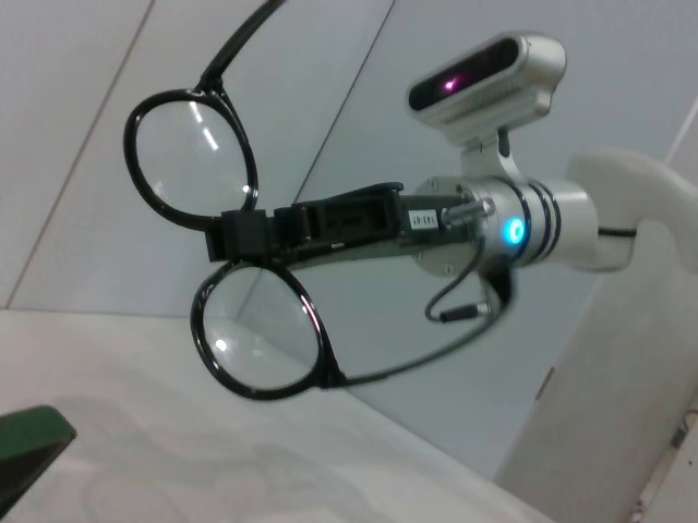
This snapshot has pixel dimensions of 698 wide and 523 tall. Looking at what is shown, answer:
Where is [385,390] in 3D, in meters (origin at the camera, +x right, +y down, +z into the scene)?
(0.054, 0.157, 0.825)

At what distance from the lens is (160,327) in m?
0.705

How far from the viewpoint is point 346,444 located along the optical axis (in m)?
0.653

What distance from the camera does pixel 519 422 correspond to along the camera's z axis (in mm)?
779

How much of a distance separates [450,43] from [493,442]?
1.609 feet

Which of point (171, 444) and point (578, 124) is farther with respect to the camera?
point (578, 124)

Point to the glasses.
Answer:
[256,331]

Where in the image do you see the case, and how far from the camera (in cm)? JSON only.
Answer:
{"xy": [27, 449], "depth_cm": 22.2}

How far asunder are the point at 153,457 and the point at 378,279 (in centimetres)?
44.8

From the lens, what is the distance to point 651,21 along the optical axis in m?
0.752

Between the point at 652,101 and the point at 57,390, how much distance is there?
26.31 inches

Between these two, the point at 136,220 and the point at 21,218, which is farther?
the point at 136,220

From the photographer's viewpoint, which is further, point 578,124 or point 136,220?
point 578,124

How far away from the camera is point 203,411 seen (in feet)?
1.804

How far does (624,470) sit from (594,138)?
1.295 metres

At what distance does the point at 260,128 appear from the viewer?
0.733m

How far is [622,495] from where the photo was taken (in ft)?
5.885

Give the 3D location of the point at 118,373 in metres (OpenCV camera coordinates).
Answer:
(-0.179, 0.087, 0.537)

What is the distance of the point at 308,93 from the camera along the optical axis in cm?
79.0
